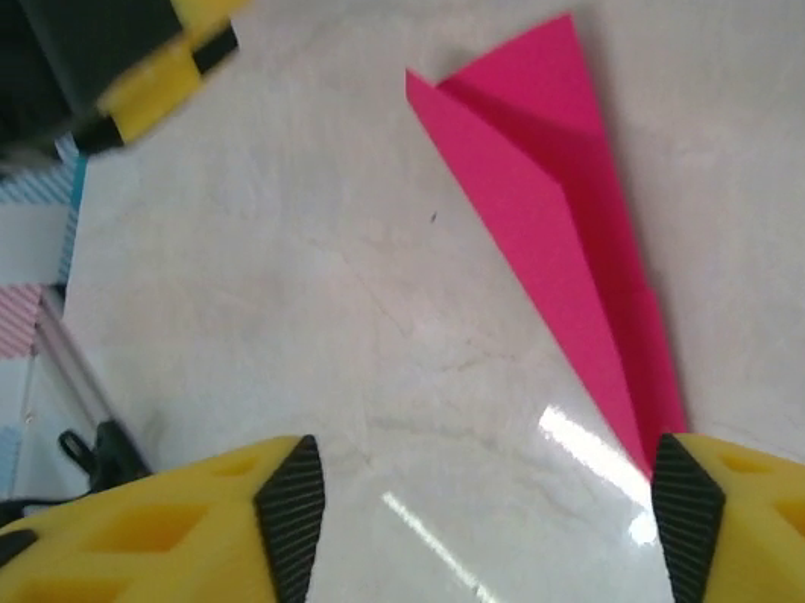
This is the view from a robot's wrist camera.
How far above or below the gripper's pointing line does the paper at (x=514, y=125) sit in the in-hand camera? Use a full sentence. For the arm to point straight at the paper, its up/down shift in the gripper's own frame is 13 mm up.
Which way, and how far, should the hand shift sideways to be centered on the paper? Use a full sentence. The left/right gap between the gripper fingers and the paper measures 11 mm right.
